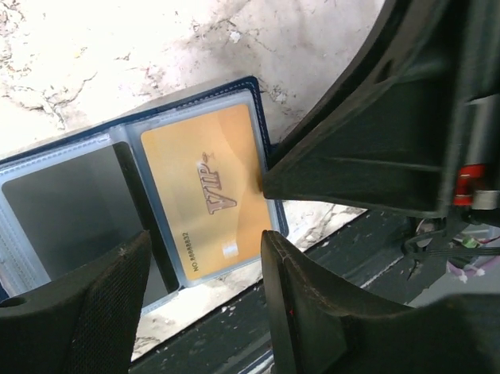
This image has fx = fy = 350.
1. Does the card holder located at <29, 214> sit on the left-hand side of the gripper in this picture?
Yes
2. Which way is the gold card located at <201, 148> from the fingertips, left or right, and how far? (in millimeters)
3 left
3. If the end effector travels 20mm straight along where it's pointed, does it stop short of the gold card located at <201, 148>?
Yes
